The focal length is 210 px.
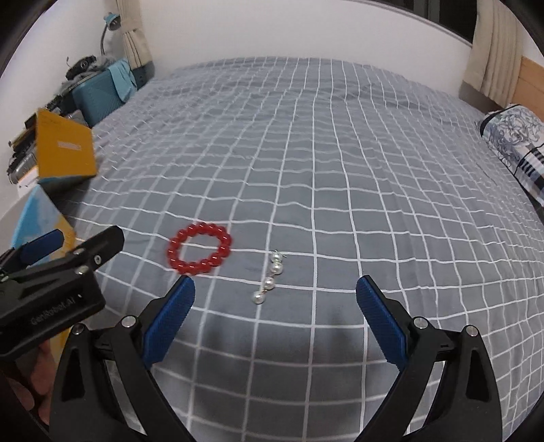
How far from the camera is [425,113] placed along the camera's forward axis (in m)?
0.55

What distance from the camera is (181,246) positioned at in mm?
224

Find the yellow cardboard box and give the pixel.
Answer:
[65,153]

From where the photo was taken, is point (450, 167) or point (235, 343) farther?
point (450, 167)

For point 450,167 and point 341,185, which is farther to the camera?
point 450,167

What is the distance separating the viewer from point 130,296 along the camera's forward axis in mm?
177

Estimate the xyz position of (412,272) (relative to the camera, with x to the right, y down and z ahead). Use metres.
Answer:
(0.149, 0.057, 0.194)

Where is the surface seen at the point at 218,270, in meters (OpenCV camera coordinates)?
(-0.061, 0.050, 0.203)

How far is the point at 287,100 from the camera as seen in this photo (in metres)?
0.55

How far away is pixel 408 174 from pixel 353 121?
0.733 ft

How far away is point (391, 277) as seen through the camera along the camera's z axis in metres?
0.19

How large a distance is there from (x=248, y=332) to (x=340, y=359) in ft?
0.28

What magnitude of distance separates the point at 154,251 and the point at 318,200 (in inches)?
8.45

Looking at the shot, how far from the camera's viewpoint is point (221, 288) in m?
0.19

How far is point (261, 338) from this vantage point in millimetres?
162

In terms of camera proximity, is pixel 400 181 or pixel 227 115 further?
pixel 227 115

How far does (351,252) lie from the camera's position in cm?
21.6

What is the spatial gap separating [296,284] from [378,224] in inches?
5.05
